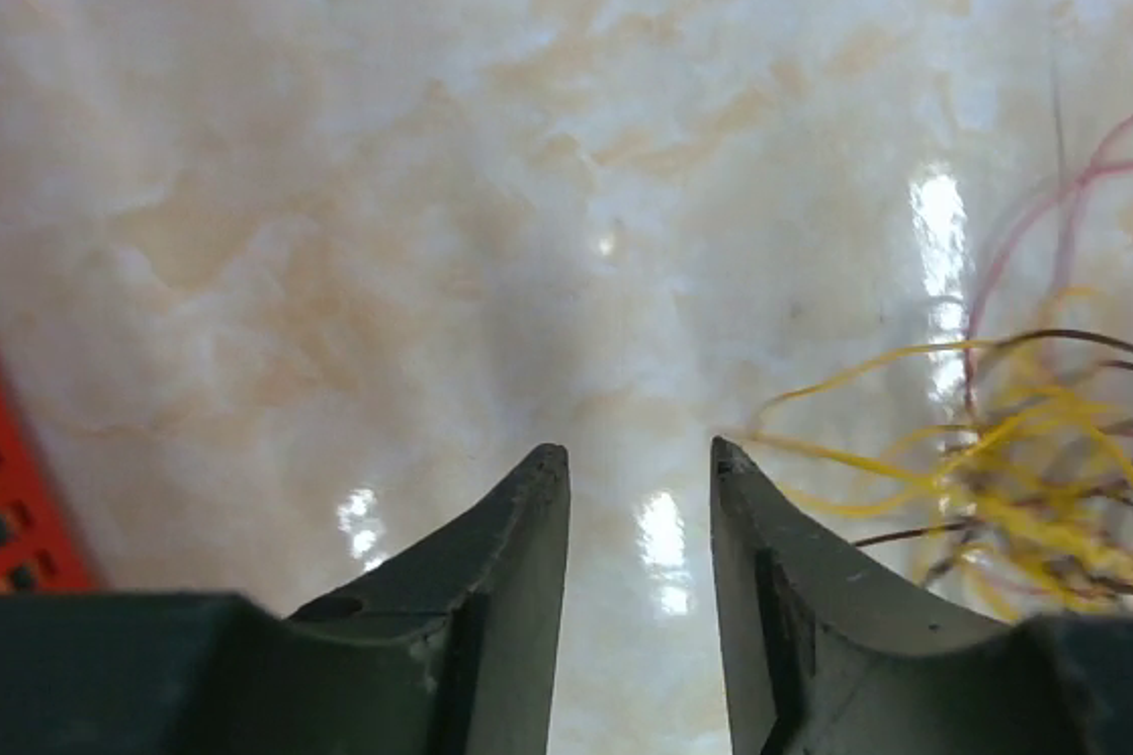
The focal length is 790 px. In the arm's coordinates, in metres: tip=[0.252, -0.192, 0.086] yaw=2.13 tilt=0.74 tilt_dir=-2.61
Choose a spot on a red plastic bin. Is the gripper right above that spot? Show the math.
Red plastic bin: at (25, 553)
Spot straight below the gripper: (635, 395)
Offset right in the picture ≈ -0.163 m
Offset up in the picture ≈ -0.037 m
Picture right, in the arm's axes = (cos(yaw), sin(yaw)) = (cos(2.13), sin(2.13)) = (-0.531, 0.848)
Picture up, in the arm's axes = (-sin(yaw), cos(yaw)) = (-0.848, -0.531)
Move = offset right × picture right + offset up × picture up = -0.163 × (-0.531, 0.848) + (-0.037) × (-0.848, -0.531) = (0.118, -0.119) m
Target = tip + move = (0.252, -0.192) + (0.118, -0.119) = (0.370, -0.311) m
Length of the move = √(0.118² + (-0.119)²) = 0.168 m
Lined up (within 0.02 m)? 0.168 ≥ 0.02, so no
